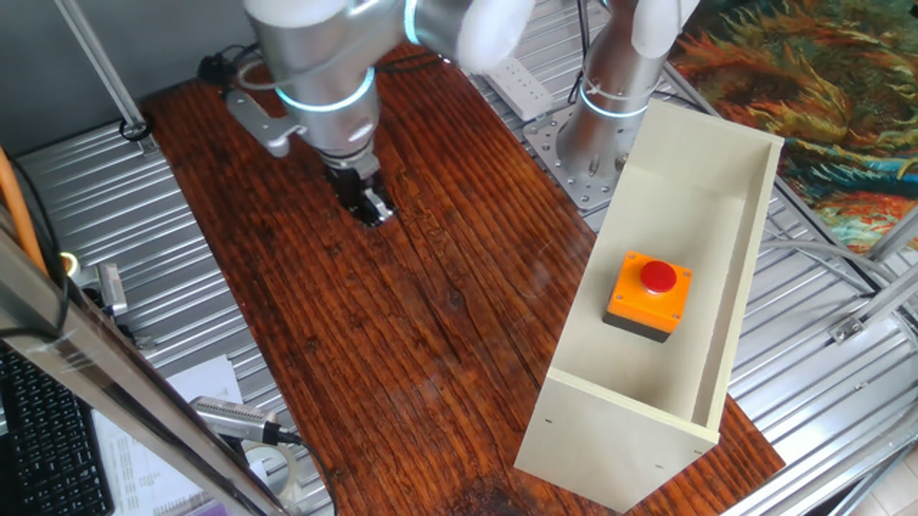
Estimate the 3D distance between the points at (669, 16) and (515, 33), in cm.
40.7
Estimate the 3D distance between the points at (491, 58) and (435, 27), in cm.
5.8
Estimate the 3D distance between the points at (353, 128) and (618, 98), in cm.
54.2
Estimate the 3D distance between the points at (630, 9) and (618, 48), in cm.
8.0
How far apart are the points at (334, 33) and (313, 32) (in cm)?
2.1
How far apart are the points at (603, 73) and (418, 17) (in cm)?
51.6
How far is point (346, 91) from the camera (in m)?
0.647
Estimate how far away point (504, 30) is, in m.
0.604
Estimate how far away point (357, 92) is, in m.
0.662
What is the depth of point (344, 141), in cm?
71.1
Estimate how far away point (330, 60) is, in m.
0.603
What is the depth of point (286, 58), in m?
0.593
